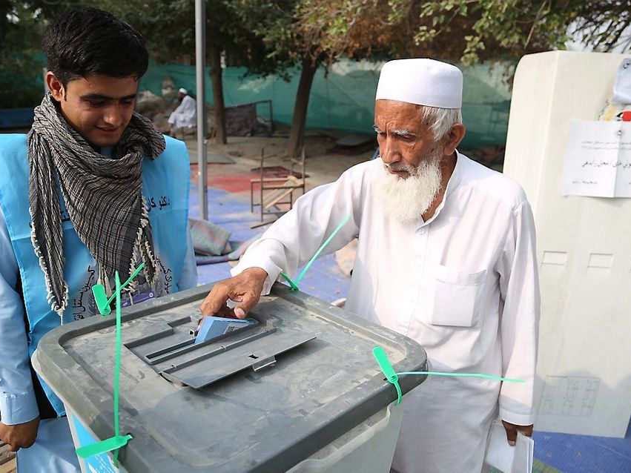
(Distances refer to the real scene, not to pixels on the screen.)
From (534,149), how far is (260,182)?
482cm

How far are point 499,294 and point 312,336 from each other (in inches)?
32.9

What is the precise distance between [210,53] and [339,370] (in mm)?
13476

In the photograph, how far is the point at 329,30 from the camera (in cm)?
703

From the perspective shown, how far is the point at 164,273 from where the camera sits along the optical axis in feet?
5.49

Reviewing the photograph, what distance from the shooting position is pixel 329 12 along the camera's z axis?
7.12 m

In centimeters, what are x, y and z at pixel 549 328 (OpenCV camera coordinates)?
(136, 53, 286)

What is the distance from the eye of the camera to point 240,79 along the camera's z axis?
1735cm

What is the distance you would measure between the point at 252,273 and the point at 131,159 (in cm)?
54

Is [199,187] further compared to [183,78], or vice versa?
[183,78]

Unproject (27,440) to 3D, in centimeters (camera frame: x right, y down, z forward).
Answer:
(-87, 61, 145)

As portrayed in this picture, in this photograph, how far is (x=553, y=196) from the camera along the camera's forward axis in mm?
2589

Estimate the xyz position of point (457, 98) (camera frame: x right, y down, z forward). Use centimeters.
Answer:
(46, -45, 161)

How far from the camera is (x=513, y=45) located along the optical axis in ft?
20.9

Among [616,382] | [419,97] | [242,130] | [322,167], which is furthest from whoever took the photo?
[242,130]

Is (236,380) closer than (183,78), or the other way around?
(236,380)

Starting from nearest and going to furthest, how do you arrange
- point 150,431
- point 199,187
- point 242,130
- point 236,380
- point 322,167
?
point 150,431 → point 236,380 → point 199,187 → point 322,167 → point 242,130

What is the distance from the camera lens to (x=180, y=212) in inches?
67.5

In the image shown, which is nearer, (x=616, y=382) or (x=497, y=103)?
(x=616, y=382)

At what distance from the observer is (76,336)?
1088mm

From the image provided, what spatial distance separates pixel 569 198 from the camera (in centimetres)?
260

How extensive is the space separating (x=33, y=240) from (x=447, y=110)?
130 centimetres

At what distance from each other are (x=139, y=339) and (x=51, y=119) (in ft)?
2.45
